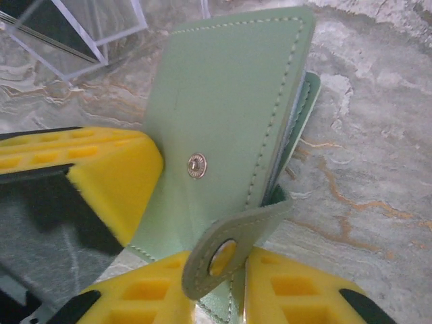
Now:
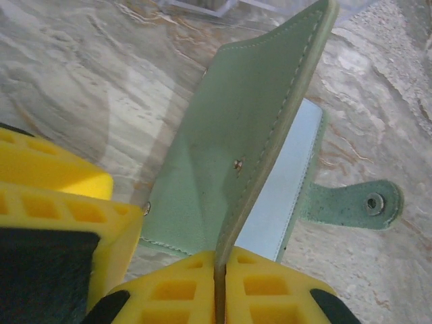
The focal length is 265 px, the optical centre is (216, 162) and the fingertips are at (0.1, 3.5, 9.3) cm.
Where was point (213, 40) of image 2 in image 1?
[112, 87]
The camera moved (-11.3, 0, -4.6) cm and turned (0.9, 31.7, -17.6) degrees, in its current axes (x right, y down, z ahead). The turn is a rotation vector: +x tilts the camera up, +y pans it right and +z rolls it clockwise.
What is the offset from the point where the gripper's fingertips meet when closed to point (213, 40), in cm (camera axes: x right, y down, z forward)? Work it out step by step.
In image 1: (112, 87)
Lens distortion: small
With the camera's turn undone = (112, 87) rotated by (-0.9, -31.7, 17.6) degrees = (-80, -15)
Disparity in x = -80 - 213 = -293 px
Pixels from centre = -80 - 216 = -296 px
Depth = (focal length * move right - pixels from centre * move ahead) / disparity = (265 * (-11.3) - (-296) * (-4.6)) / (-293) = (-2994.5 - 1361.6) / (-293) = -4356.1 / (-293) = 14.9 cm
Right of the camera = (x - centre x) * depth / focal length = (213 - 216) * 14.9 / 265 = -0.2 cm
Down from the camera = (y - centre y) * depth / focal length = (40 - 162) * 14.9 / 265 = -6.9 cm
From the fingertips = (right, down, depth) - fingertips = (-0.2, -6.9, 14.9) - (0.1, 3.5, 9.3) = (-0.3, -10.4, 5.6) cm
Between the fingers? no
